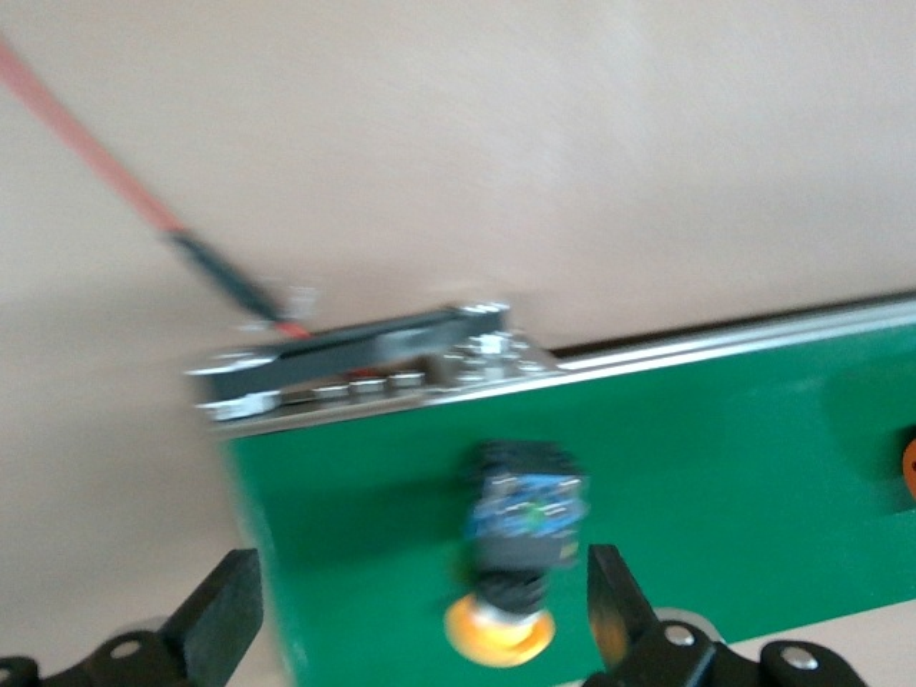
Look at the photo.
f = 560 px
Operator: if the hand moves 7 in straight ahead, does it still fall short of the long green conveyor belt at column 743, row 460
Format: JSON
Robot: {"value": false}
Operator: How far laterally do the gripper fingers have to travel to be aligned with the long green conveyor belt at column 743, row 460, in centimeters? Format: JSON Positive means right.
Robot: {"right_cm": 13.2}
